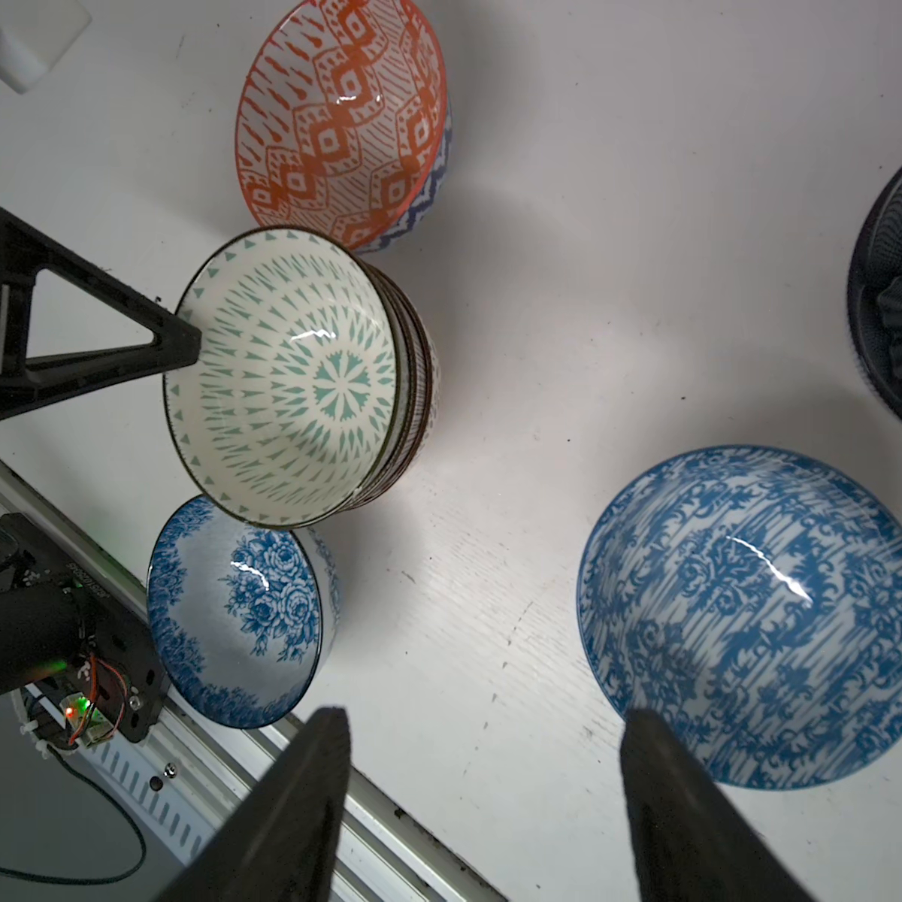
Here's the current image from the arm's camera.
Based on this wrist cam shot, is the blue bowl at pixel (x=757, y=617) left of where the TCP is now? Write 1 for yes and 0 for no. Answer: 0
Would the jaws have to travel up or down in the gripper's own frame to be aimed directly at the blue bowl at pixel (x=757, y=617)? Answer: down
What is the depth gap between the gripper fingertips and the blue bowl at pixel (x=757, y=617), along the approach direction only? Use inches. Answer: 4.2
